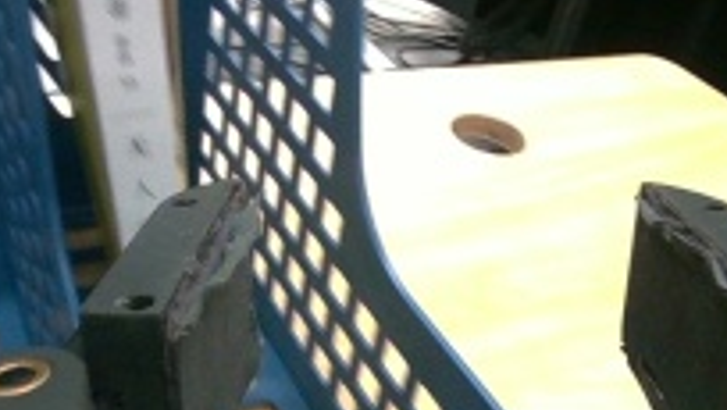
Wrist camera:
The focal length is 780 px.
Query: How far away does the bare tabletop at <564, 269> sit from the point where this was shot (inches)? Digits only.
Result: 15.2
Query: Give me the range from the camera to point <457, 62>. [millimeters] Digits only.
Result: 1999
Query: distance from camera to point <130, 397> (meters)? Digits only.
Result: 0.077
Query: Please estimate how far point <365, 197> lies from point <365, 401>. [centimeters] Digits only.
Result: 6.5
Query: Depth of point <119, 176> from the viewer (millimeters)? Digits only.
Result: 159
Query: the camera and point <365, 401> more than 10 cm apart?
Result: yes
